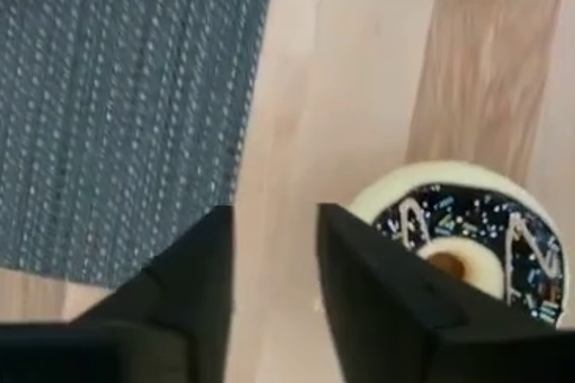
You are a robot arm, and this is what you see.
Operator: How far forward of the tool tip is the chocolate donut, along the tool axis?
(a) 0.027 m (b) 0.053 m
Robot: b
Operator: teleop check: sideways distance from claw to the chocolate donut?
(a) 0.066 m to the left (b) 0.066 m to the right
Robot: b
